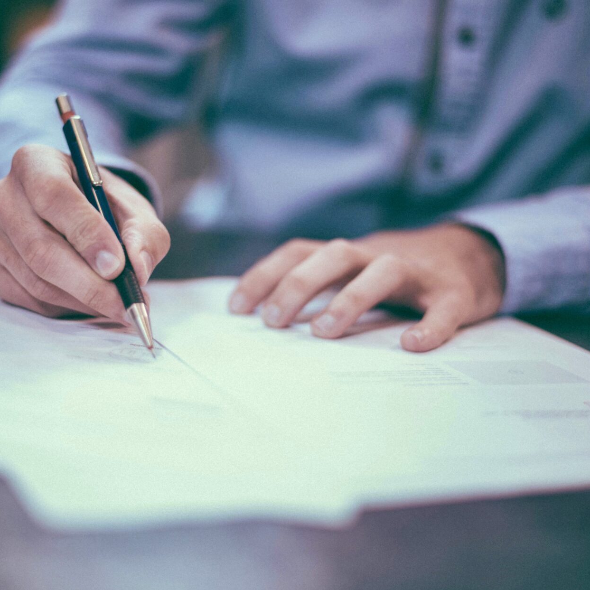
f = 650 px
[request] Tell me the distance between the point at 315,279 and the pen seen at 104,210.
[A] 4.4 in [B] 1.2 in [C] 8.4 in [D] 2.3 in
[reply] A
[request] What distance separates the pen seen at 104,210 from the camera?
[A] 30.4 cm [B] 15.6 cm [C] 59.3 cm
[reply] A
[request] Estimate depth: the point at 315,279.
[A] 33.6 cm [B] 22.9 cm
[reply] A
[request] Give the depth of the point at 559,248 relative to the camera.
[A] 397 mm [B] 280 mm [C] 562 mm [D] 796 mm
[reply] A
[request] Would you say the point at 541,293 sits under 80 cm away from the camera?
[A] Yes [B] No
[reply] A
